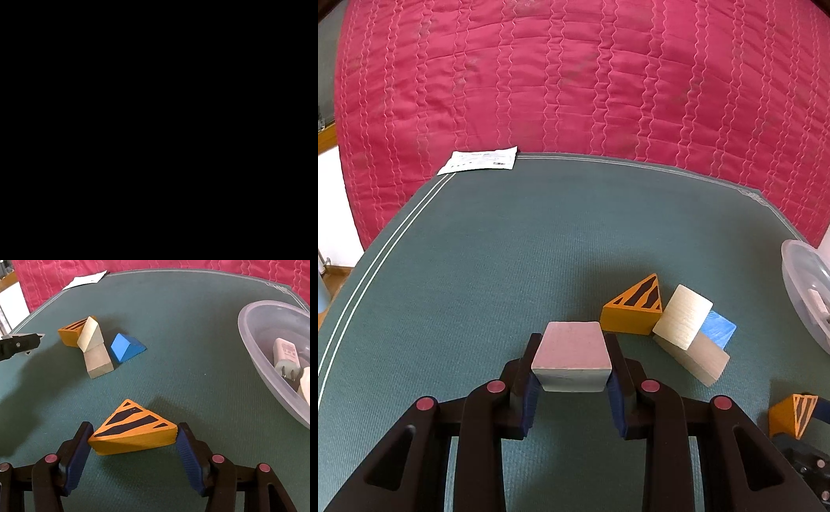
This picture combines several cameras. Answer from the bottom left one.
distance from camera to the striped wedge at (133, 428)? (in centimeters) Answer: 11 cm.
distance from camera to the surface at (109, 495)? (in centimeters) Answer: 10 cm.
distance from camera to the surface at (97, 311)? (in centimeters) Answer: 29 cm.
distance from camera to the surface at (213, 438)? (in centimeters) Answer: 12 cm.
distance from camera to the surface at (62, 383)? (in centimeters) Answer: 17 cm.
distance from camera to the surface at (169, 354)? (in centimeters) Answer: 19 cm.
